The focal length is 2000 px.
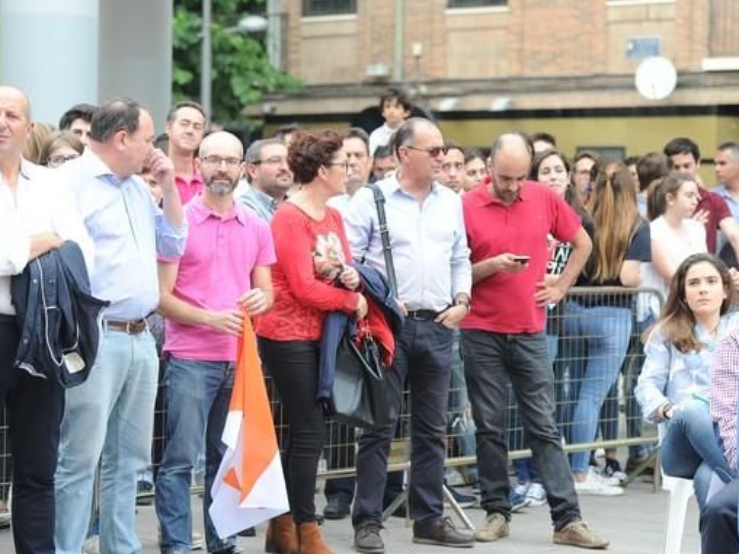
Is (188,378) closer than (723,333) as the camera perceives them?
No

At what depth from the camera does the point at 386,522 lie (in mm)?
11606

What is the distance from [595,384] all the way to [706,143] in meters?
23.6

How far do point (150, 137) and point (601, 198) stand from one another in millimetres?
5170

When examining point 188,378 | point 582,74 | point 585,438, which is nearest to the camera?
point 188,378

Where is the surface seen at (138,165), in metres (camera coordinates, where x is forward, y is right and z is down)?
(8.86, -1.03, -0.50)

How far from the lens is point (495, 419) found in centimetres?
1101

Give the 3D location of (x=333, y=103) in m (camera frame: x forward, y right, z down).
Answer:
(40.25, -0.72, -3.49)

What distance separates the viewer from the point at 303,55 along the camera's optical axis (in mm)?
40783

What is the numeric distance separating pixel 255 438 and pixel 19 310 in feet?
6.58

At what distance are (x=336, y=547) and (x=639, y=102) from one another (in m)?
26.7

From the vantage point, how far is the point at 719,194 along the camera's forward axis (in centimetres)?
1600

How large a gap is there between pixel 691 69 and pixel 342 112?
24.7 ft

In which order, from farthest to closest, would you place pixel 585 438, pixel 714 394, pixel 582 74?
pixel 582 74
pixel 585 438
pixel 714 394

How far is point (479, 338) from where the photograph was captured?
10986 millimetres

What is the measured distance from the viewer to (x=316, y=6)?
40.6m

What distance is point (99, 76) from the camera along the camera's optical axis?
701 inches

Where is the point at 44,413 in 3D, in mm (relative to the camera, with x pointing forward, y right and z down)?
(8199, -1340, 564)

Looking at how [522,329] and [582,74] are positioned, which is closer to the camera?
[522,329]

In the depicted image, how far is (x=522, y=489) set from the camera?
40.9 ft

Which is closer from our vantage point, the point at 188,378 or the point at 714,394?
the point at 714,394

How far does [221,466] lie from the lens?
9.66 metres

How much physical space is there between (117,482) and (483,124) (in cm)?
2953
